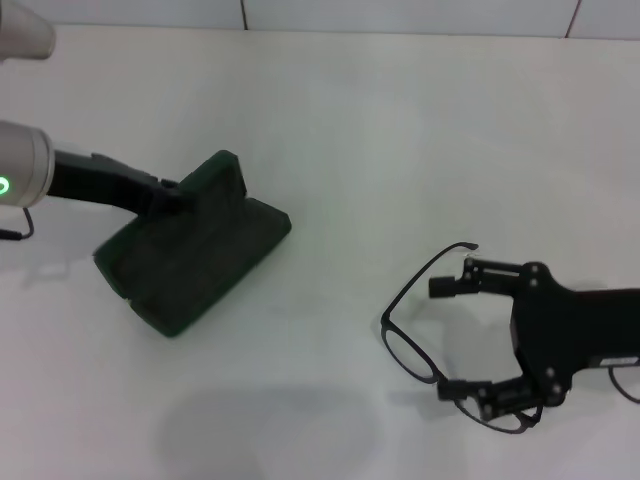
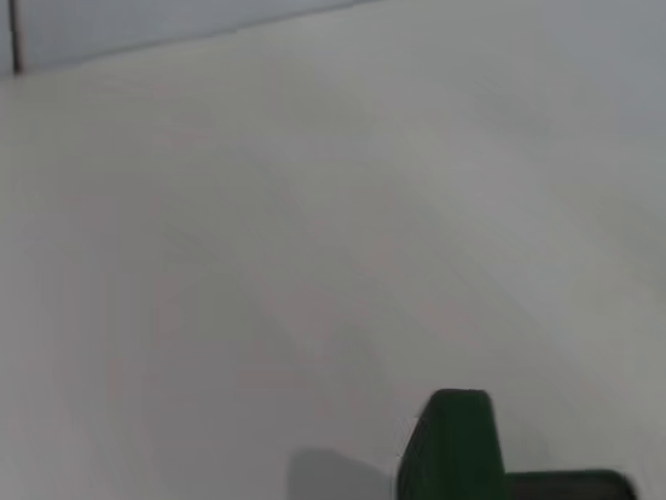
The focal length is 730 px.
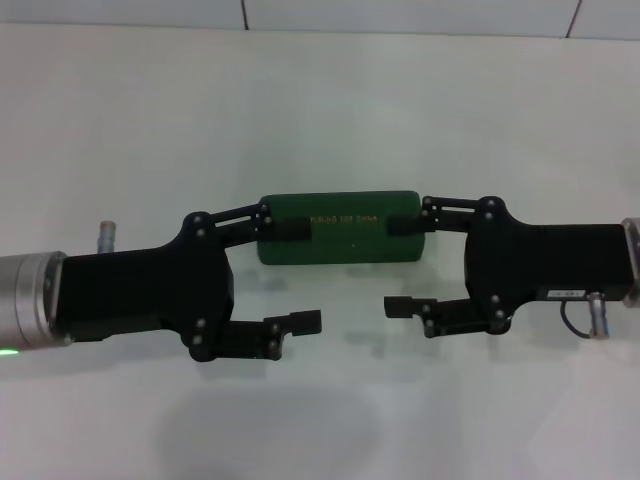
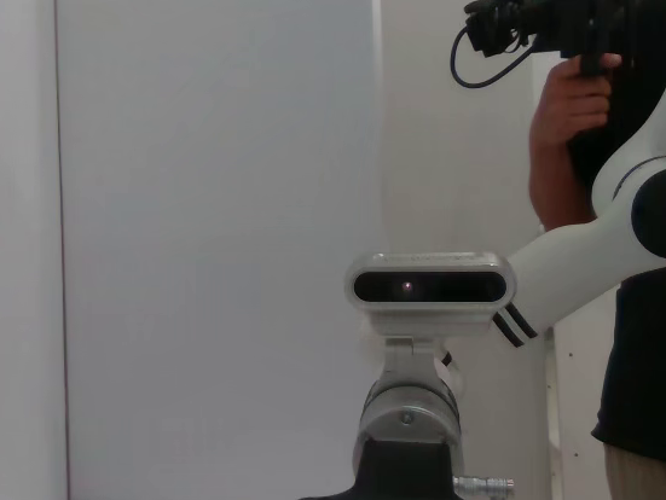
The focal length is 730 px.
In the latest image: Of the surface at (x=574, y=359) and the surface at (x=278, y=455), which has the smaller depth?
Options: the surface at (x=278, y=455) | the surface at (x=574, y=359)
the surface at (x=278, y=455)
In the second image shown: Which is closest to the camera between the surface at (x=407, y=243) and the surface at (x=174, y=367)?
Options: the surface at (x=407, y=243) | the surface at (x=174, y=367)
the surface at (x=174, y=367)
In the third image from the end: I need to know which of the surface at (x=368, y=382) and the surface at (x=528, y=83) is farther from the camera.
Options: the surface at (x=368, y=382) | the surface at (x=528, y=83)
the surface at (x=528, y=83)
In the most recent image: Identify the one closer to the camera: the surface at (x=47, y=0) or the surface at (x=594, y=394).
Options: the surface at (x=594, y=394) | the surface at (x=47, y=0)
the surface at (x=47, y=0)
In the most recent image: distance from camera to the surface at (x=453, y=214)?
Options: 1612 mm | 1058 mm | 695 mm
1612 mm
